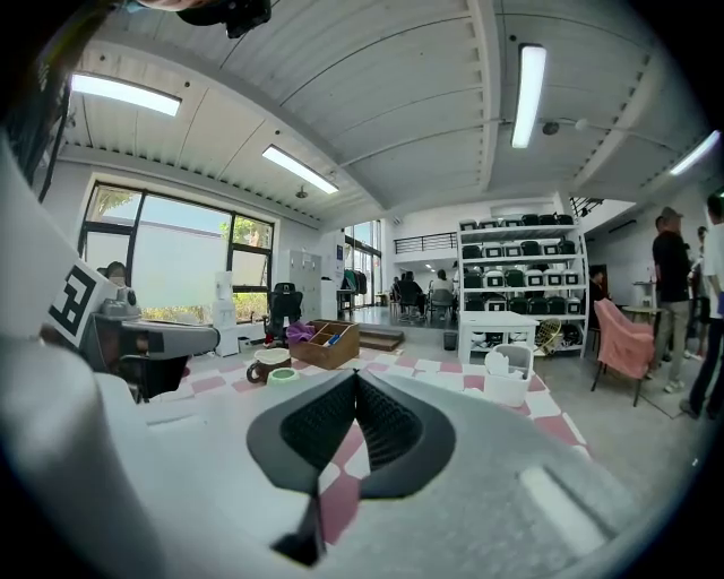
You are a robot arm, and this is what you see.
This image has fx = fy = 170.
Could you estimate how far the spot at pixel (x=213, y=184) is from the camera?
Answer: Roughly 2.087 meters
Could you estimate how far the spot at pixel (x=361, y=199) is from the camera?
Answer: Roughly 3.346 meters
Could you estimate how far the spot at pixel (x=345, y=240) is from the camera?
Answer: Roughly 5.444 meters
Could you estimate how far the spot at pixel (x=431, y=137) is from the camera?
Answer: Roughly 1.646 meters
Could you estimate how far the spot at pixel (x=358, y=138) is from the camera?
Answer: Roughly 1.751 meters
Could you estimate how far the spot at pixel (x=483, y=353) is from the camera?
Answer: Roughly 2.231 meters
